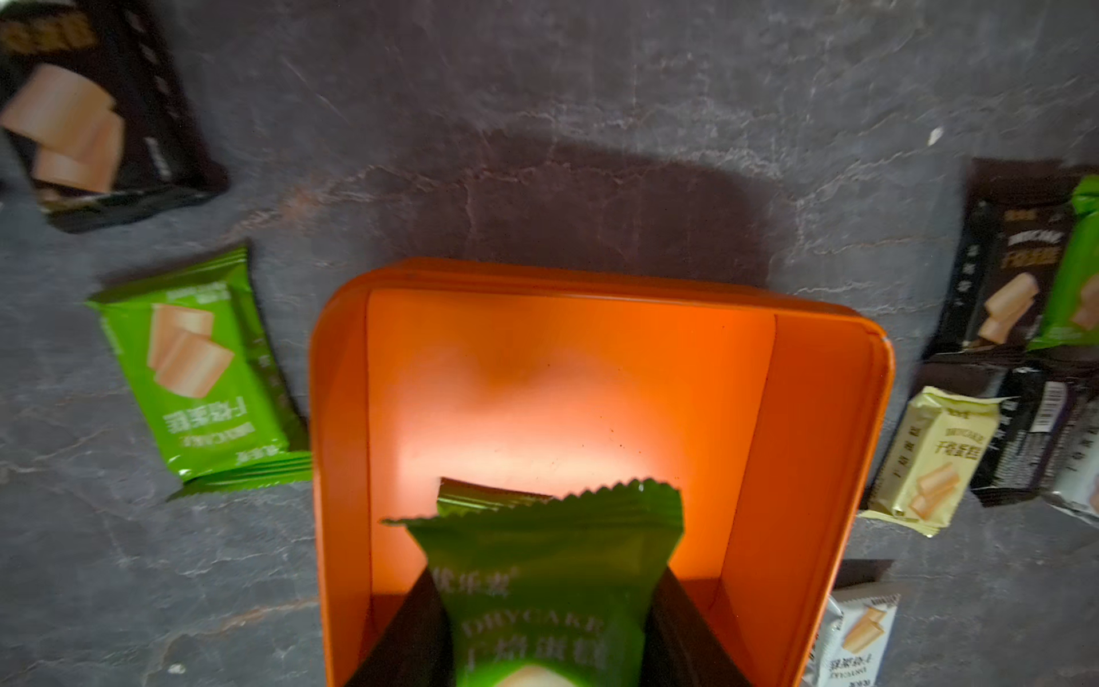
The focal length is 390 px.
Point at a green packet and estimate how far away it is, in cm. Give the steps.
Location: (181, 320)
Opposite edges: (165, 273), (235, 489)
Span in the image = sqrt((235 - 165)**2 + (489 - 273)**2) = 227 px
Actual span ~ 7.9 cm
Distance from the camera = focal length * actual span / span in the image = 390 * 7.9 / 227 = 13.6 cm
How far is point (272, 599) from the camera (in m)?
0.180
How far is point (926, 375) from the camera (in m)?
0.207
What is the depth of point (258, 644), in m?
0.185
